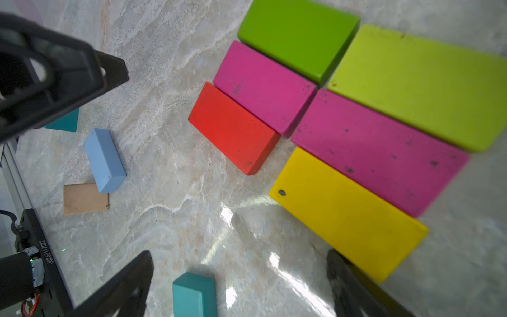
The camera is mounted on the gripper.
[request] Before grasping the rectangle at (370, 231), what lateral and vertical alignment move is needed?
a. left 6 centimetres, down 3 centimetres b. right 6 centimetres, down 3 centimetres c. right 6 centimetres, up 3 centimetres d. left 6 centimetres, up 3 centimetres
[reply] c. right 6 centimetres, up 3 centimetres
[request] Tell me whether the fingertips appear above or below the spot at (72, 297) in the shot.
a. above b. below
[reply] a. above
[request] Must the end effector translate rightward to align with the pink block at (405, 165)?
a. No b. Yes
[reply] b. Yes
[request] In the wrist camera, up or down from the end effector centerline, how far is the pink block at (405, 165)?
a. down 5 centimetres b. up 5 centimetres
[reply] b. up 5 centimetres
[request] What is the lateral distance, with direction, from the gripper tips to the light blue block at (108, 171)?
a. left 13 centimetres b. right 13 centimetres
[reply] a. left 13 centimetres
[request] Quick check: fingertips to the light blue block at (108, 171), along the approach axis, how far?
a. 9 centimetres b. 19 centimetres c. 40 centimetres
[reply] a. 9 centimetres
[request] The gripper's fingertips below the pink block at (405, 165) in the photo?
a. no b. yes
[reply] b. yes
